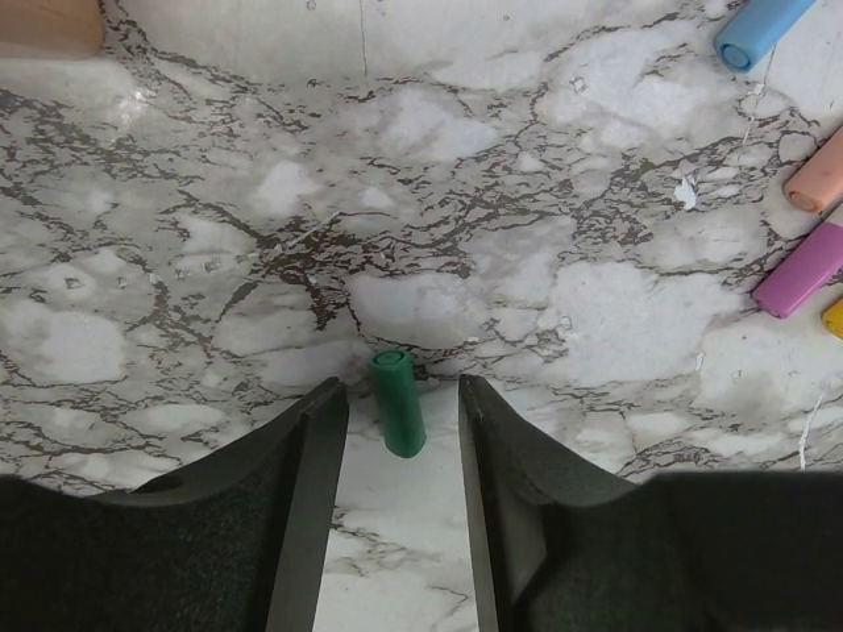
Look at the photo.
The left-right offset of the pink cap seen at (x=814, y=262) with respect to the end effector is 12.4 cm right.
The separation between the fingertips and the blue cap seen at (x=759, y=25) measures 13.0 cm.
The approach-axis offset between the TCP and the pink cap seen at (x=814, y=262) is 3.0 cm.
